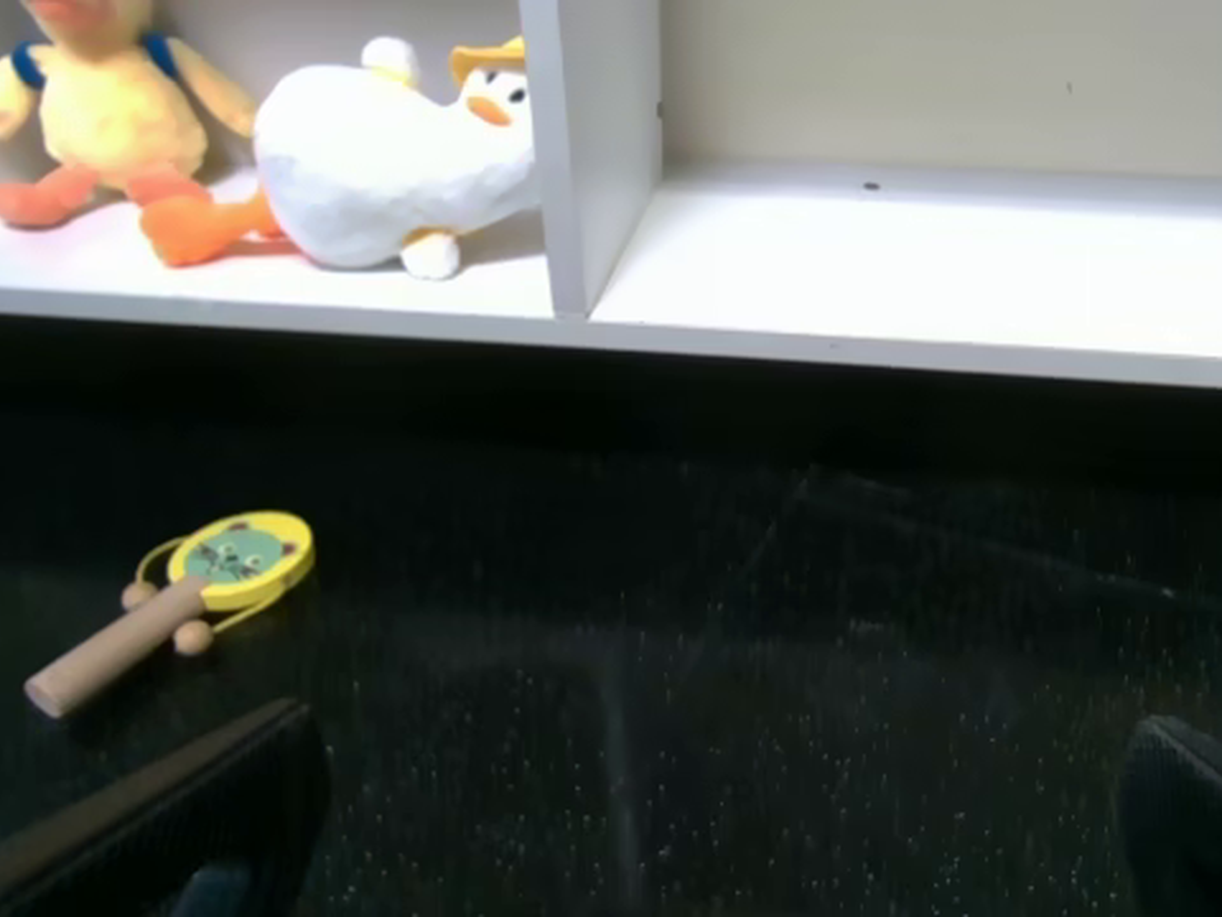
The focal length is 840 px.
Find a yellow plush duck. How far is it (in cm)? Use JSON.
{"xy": [108, 75], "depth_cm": 37.3}
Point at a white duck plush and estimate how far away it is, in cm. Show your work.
Pixel: (390, 169)
Opposite edges: (341, 67), (341, 266)
Size in pixels = 266 - 67 = 199 px
True size ≈ 7.5 cm
Depth = focal length * true size / size in pixels = 840 * 7.5 / 199 = 31.7 cm
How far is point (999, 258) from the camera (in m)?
0.355
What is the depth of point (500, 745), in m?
0.267
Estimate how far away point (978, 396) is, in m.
0.433
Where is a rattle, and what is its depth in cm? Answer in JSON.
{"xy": [245, 559], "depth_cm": 31.8}
